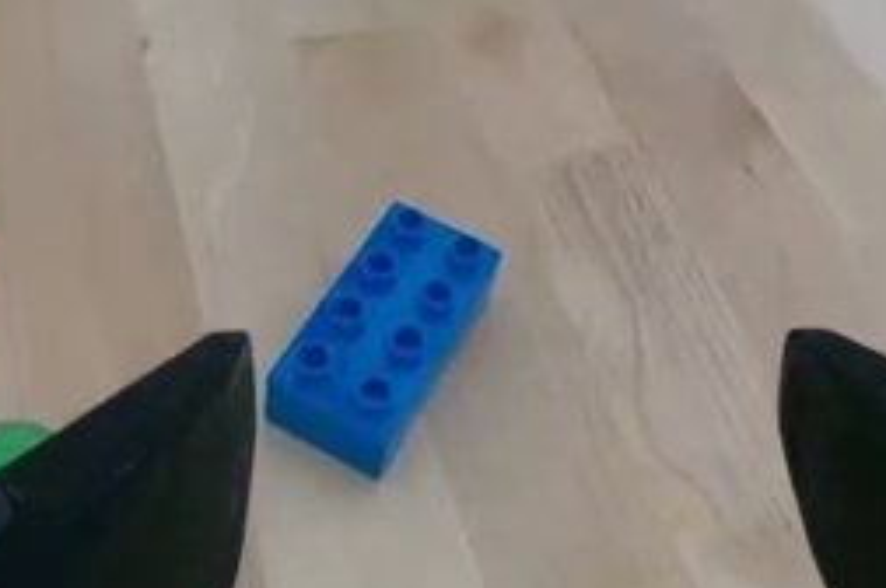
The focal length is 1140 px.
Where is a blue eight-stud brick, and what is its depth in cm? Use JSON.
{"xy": [390, 334], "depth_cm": 26.1}
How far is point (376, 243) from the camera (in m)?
0.282
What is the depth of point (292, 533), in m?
0.250
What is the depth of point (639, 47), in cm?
37.3
